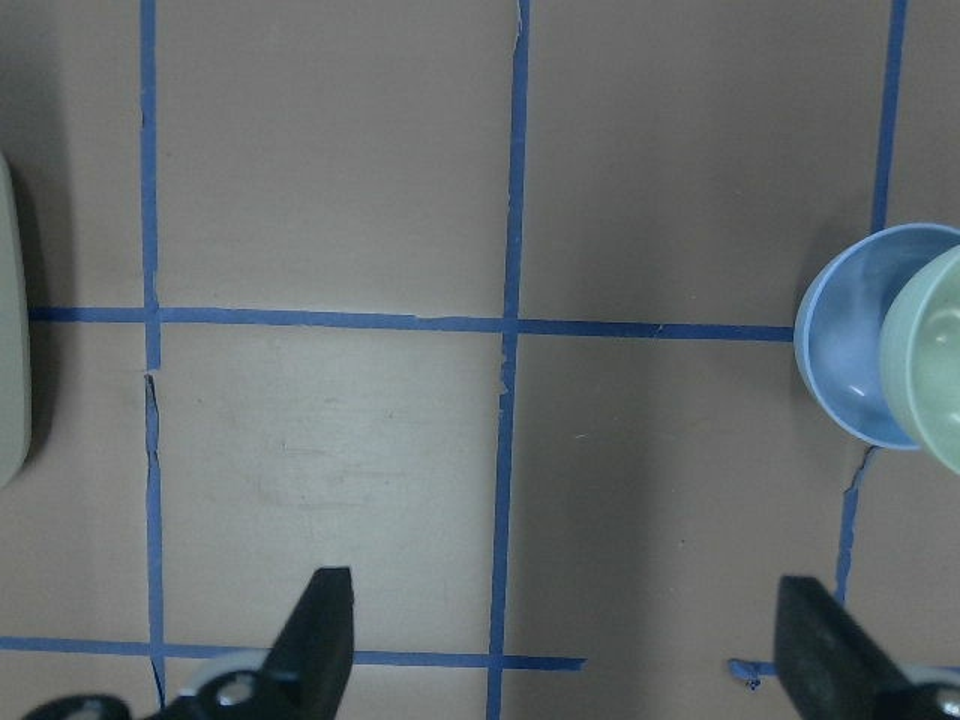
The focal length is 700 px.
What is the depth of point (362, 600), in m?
0.492
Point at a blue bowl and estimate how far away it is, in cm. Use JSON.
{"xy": [845, 306], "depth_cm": 45.8}
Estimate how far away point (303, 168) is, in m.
0.457
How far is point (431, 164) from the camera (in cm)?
45.6
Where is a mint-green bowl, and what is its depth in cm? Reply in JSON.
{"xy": [924, 330], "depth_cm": 40.1}
